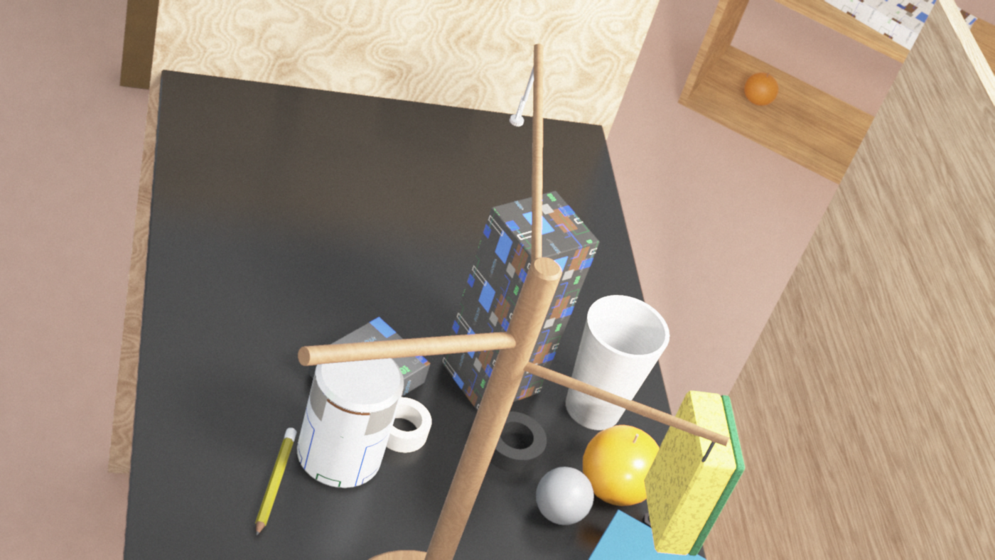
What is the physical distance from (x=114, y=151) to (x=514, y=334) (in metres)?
1.76

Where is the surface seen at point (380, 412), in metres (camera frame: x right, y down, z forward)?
(-0.096, 0.109, 1.255)

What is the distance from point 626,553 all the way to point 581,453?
0.457 ft

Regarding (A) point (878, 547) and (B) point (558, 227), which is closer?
(B) point (558, 227)

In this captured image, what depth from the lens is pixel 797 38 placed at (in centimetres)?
340.4

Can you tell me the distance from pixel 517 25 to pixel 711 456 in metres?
0.78

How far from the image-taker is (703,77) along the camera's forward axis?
10.367 feet

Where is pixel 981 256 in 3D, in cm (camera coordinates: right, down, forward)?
(50.2, -2.4, 159.0)

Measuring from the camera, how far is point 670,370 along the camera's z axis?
2.56m

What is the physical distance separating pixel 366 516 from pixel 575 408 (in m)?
0.24

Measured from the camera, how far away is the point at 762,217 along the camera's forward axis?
2.91m

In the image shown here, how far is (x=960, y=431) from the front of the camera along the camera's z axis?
159.6cm

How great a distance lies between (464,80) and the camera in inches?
67.54

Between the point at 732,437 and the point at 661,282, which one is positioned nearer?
the point at 732,437

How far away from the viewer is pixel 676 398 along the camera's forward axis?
99.00 inches

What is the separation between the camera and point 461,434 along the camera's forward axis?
54.95 inches
